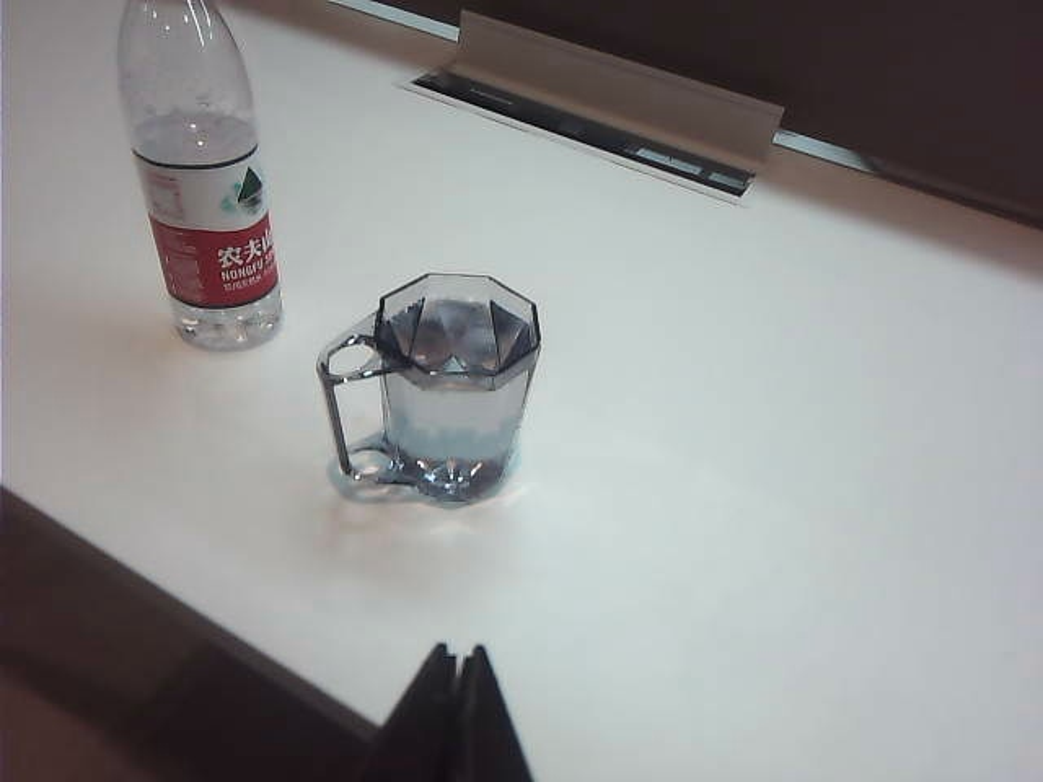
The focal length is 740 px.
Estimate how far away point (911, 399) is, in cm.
51.8
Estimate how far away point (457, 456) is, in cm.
38.2
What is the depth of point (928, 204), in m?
0.746
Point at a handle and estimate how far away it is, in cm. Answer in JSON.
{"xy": [356, 338], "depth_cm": 34.7}
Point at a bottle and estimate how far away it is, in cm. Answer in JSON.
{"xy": [183, 72], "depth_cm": 35.0}
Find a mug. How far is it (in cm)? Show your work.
Pixel: (450, 338)
Opposite edges: (398, 483), (448, 273)
Span in the image = sqrt((448 - 398)**2 + (483 - 273)**2) = 216 px
Actual span ~ 11.6 cm
Depth = focal length * actual span / span in the image = 740 * 11.6 / 216 = 39.7 cm
